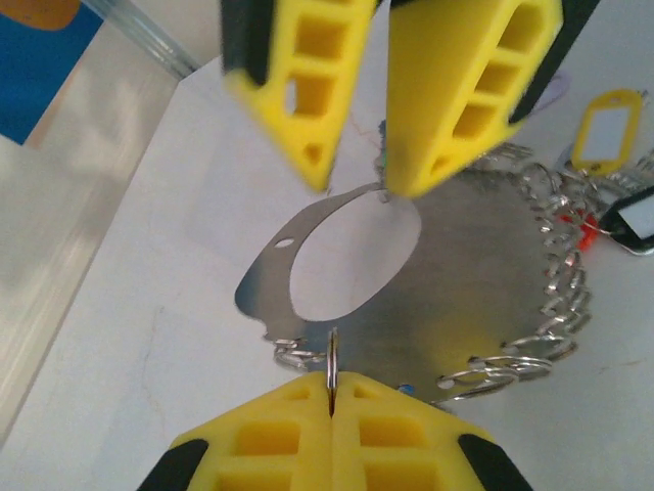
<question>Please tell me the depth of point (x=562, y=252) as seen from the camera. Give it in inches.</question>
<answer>Approx. 6.7 inches.</answer>
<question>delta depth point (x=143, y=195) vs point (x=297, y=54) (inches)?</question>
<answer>Approx. 17.4 inches.</answer>
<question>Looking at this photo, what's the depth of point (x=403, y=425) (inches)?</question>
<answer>Approx. 2.8 inches.</answer>
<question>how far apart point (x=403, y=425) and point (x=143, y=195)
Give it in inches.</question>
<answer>Approx. 20.8 inches.</answer>
